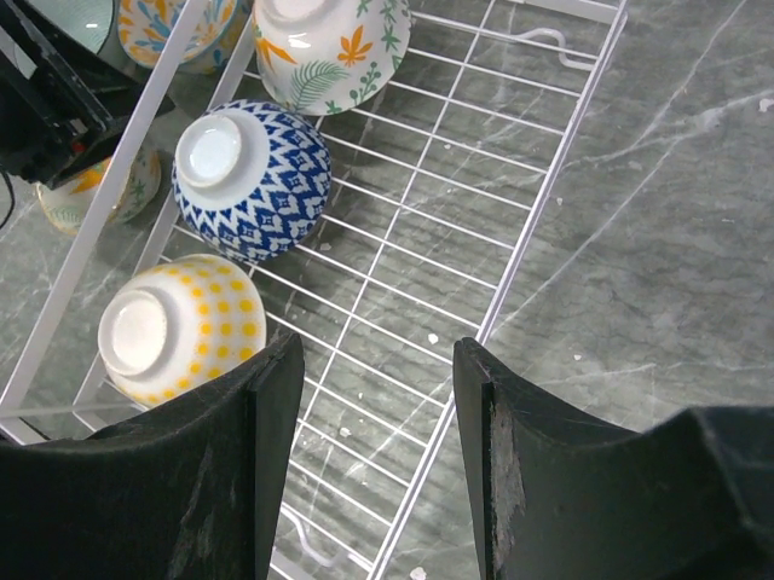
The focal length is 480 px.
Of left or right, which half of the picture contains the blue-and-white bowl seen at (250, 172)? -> left
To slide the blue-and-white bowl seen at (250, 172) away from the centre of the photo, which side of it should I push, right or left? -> right
